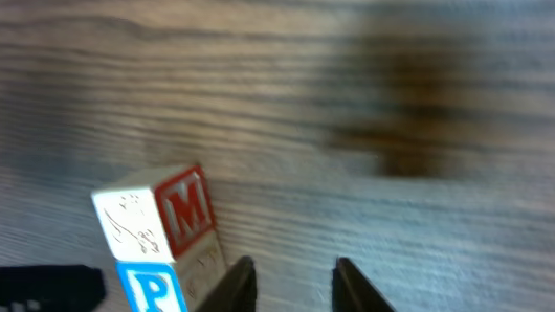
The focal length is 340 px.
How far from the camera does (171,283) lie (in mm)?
131

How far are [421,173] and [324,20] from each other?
0.199 feet

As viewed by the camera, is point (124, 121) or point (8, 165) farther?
point (8, 165)

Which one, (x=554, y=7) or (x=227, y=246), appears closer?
(x=554, y=7)

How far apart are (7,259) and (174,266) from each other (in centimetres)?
17.5

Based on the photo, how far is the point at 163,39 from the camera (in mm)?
137

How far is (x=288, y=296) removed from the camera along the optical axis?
15.0 centimetres

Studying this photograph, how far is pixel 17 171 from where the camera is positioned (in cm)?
19.9

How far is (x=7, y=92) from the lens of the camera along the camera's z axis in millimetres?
183

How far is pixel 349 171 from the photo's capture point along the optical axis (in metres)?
0.12

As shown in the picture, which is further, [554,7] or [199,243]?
[199,243]

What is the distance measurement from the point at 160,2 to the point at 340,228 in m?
0.11

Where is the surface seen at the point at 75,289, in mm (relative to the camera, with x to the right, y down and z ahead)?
(-85, 57, 148)

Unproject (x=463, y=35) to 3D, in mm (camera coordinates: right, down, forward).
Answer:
(55, -36, 97)

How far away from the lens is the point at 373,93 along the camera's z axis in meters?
0.11

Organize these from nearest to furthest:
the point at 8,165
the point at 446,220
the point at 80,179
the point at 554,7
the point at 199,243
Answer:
the point at 554,7, the point at 446,220, the point at 199,243, the point at 80,179, the point at 8,165

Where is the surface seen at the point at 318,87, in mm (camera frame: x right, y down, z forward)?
(15, -24, 118)

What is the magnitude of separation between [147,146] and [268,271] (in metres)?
0.08

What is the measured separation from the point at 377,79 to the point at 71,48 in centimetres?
13.7

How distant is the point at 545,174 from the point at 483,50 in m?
0.04

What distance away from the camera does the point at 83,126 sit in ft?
0.55

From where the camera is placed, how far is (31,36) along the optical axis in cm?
16.4

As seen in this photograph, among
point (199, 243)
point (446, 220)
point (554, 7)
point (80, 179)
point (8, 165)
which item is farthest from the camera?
point (8, 165)
